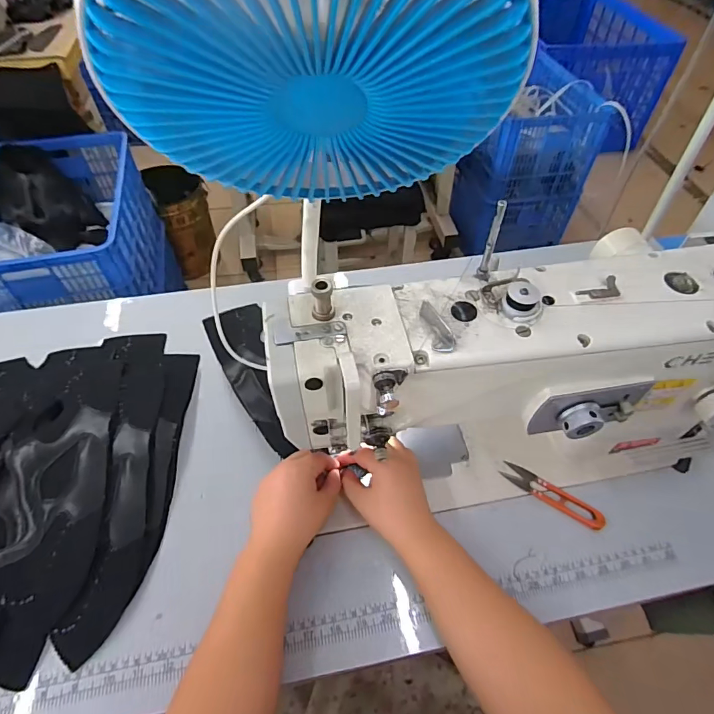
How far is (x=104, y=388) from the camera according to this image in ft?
1.90

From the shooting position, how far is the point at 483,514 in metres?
0.48

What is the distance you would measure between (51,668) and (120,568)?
0.09m

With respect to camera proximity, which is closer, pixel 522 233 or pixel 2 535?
pixel 2 535

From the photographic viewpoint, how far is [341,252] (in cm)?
182.3

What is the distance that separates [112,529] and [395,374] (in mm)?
348

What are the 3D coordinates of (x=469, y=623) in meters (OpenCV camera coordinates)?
(0.098, 0.231, 0.376)

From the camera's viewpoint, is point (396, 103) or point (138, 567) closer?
point (396, 103)

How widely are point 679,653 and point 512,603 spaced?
999mm

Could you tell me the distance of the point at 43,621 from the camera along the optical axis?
1.367 feet

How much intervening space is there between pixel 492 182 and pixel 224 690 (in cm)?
173.2

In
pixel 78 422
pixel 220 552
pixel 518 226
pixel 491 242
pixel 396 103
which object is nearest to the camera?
pixel 396 103

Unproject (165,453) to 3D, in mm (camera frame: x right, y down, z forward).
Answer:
(-219, 112, 520)

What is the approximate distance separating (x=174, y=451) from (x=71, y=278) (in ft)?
2.53

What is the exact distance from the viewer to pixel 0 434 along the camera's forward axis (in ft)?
1.74

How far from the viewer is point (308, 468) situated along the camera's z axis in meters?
0.44

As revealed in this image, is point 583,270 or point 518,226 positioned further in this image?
point 518,226

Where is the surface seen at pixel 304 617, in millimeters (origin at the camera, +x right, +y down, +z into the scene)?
(-51, 254, 429)

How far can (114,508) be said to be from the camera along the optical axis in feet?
1.55

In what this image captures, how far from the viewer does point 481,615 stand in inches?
14.84

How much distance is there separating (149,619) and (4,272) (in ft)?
3.12

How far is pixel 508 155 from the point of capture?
1.60 meters

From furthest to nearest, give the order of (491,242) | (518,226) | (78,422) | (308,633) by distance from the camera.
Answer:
(518,226), (78,422), (308,633), (491,242)
